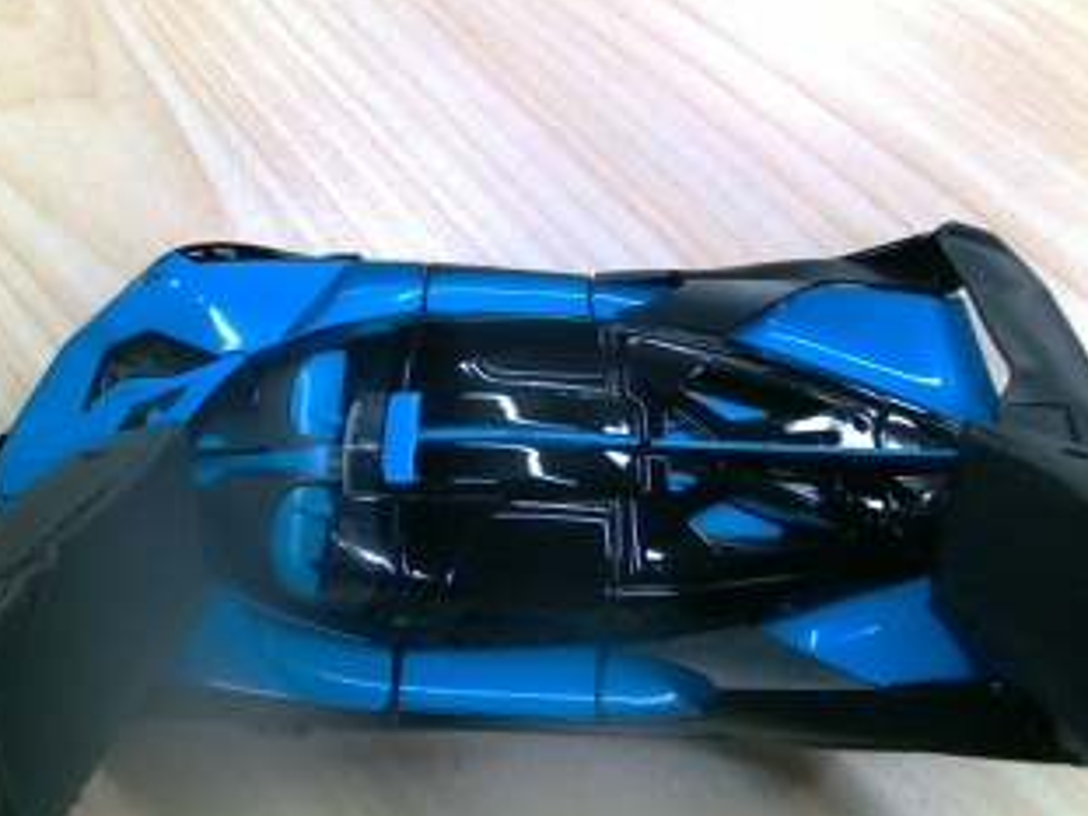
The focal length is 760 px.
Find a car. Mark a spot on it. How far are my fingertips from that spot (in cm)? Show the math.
Where the fingertips would meet: pixel (555, 450), depth ≈ 11.2 cm
Car: pixel (575, 488), depth ≈ 9.1 cm
Forward = object depth − fingertip depth = 9.1 − 11.2 = -2.1 cm
Right of the fingertips ≈ 0.1 cm
Down from the fingertips ≈ 0.3 cm
Distance = √(forward² + right² + down²) = √((-2.1)² + 0.1² + 0.3²) = 2.1 cm
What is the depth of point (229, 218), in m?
0.147
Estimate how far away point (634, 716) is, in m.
0.090
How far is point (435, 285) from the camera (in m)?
0.110
